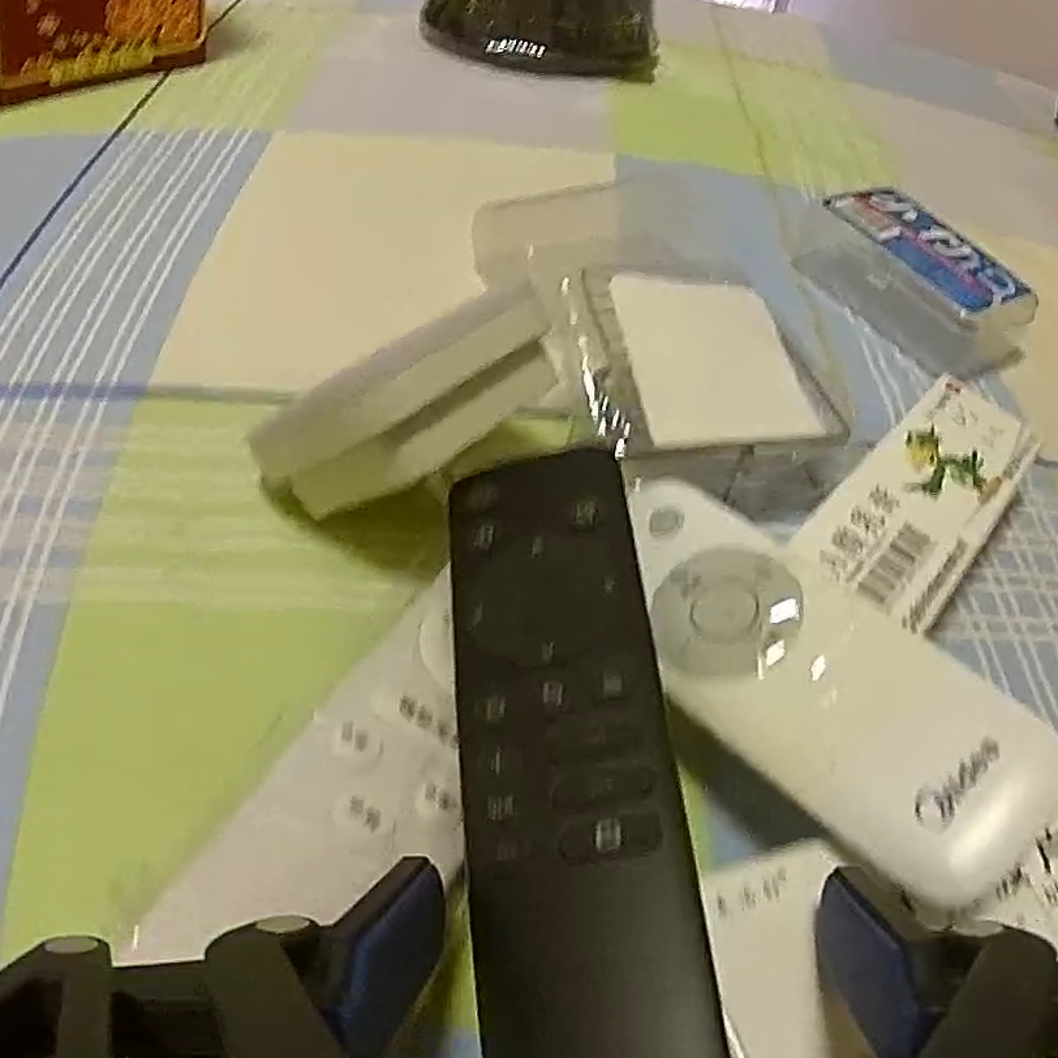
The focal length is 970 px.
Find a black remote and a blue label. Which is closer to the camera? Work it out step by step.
Black remote: at (592, 954), depth ≈ 15.1 cm
Blue label: at (889, 219), depth ≈ 33.2 cm
Comparison: 15.1 < 33.2
Closer: black remote
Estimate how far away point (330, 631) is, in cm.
21.4
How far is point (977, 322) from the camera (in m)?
0.309
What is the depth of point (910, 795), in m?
0.167
